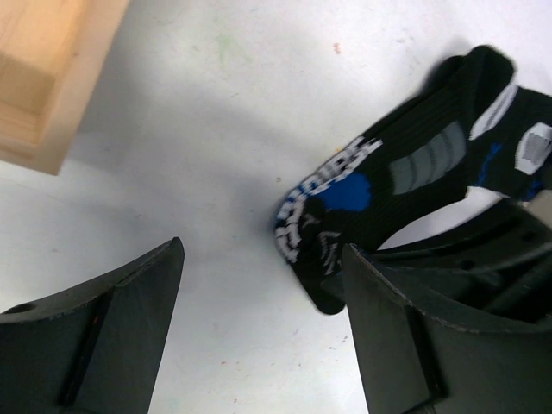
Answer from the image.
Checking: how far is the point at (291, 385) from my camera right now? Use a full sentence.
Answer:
From the viewpoint of this photo, the point at (291, 385) is 27.1 cm away.
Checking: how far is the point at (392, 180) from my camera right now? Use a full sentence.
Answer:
From the viewpoint of this photo, the point at (392, 180) is 22.0 cm away.
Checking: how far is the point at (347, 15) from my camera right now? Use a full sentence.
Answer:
From the viewpoint of this photo, the point at (347, 15) is 17.3 cm away.
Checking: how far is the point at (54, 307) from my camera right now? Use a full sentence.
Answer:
From the viewpoint of this photo, the point at (54, 307) is 7.5 cm away.
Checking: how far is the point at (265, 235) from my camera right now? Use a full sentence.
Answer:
From the viewpoint of this photo, the point at (265, 235) is 19.8 cm away.
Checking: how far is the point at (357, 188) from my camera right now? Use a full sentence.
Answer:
From the viewpoint of this photo, the point at (357, 188) is 20.9 cm away.
